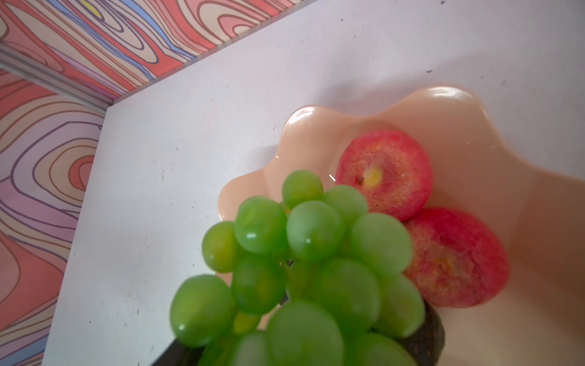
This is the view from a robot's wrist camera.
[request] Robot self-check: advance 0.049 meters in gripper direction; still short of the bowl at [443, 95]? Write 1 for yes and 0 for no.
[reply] 1
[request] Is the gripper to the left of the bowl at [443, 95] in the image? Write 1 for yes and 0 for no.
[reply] 1
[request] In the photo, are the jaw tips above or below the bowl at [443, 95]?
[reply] below
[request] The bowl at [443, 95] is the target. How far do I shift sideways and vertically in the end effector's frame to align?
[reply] 0.097 meters right / 0.076 meters up
